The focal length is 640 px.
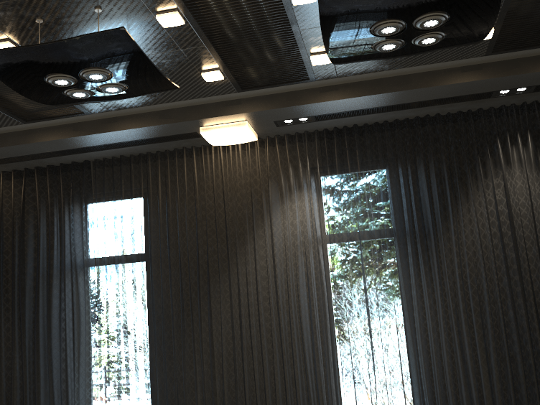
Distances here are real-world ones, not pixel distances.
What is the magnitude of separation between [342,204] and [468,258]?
1.34m

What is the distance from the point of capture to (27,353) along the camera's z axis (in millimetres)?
6957

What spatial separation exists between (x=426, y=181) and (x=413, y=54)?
210 centimetres

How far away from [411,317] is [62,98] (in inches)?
150

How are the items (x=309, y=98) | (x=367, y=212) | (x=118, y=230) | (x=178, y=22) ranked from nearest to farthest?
(x=178, y=22), (x=309, y=98), (x=367, y=212), (x=118, y=230)

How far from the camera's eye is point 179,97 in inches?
238

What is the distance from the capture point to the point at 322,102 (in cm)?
607

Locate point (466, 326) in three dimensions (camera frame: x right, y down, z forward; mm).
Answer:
(1868, 1179, 6121)

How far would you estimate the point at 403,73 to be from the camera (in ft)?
19.5

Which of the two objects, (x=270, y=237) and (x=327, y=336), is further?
(x=270, y=237)

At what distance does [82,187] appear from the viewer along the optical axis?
23.8 feet

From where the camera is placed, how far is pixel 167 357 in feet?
21.9

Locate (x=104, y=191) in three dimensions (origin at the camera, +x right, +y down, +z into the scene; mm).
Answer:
(-1864, -126, 7122)

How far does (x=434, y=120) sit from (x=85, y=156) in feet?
12.7

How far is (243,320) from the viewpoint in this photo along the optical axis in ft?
21.4

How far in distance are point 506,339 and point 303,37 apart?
11.2ft

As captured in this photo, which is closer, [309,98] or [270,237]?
[309,98]

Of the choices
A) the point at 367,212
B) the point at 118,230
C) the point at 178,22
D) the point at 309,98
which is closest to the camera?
the point at 178,22

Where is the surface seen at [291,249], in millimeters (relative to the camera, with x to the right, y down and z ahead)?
(229, 494, 6708)

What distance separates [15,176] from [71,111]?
1.64 m

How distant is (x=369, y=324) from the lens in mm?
6319

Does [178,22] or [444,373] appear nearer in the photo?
[178,22]

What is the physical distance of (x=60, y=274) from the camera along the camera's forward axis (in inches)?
282
